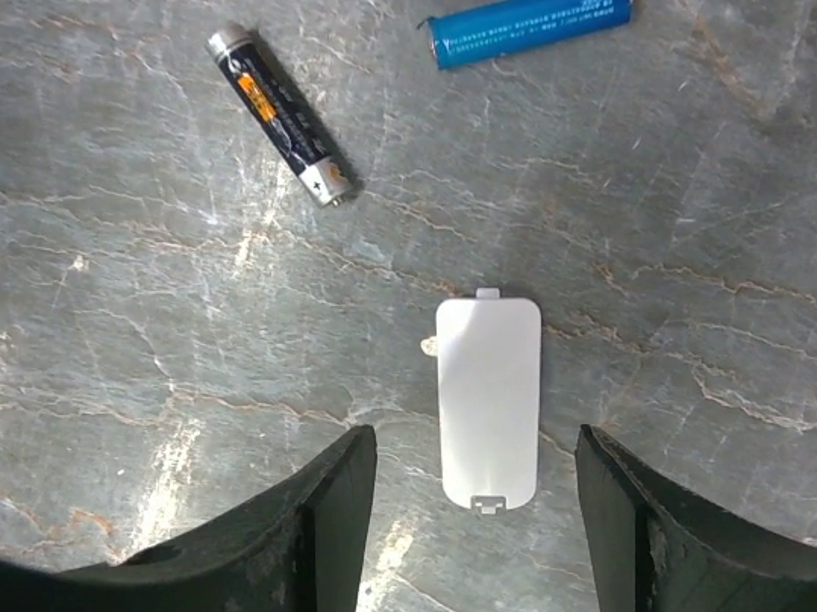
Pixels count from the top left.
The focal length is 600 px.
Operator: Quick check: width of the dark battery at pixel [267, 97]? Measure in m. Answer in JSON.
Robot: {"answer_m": 0.010}
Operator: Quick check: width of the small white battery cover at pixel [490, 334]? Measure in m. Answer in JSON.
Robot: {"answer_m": 0.027}
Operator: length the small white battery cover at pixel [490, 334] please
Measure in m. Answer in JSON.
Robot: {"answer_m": 0.064}
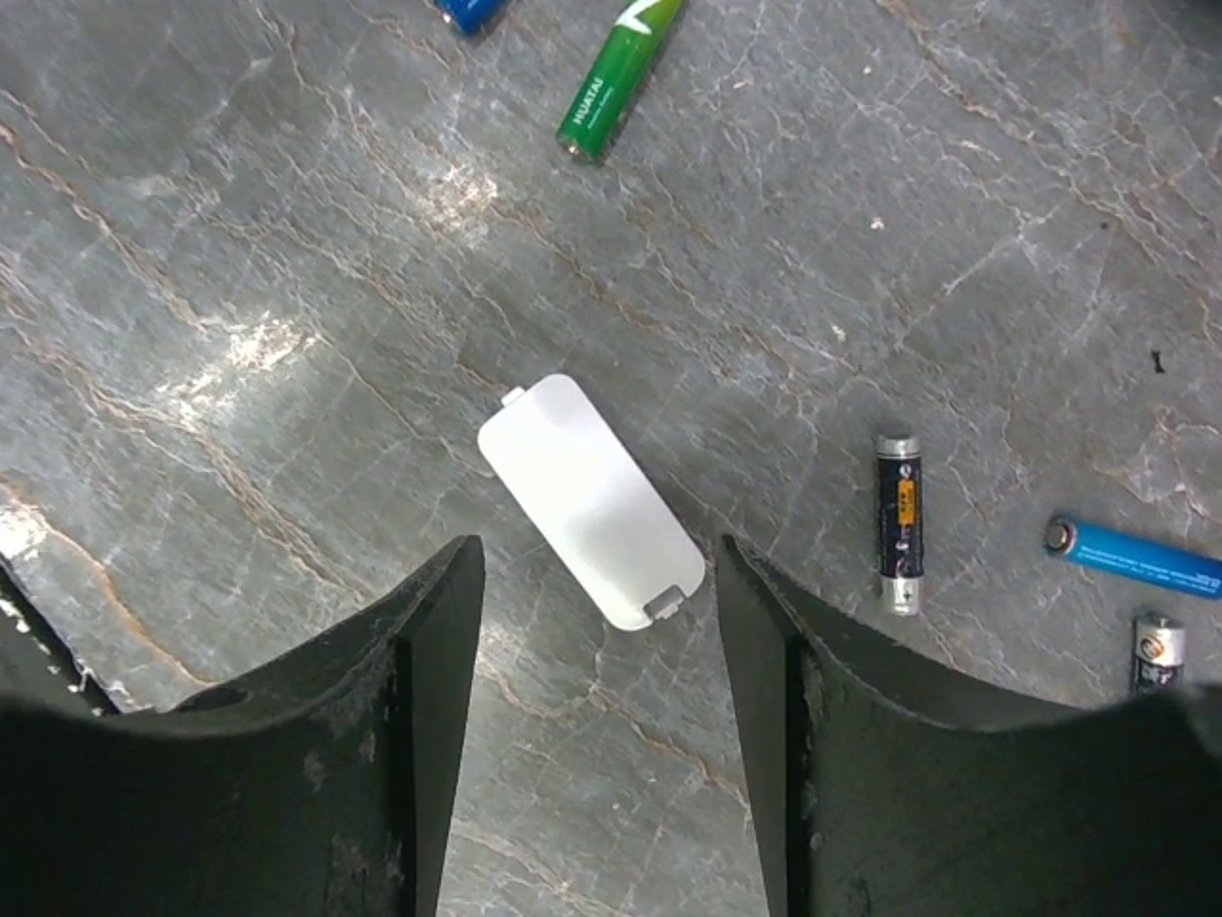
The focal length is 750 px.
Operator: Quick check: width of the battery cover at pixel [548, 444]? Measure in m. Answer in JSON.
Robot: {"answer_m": 0.028}
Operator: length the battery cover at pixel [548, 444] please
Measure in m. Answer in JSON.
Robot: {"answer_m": 0.063}
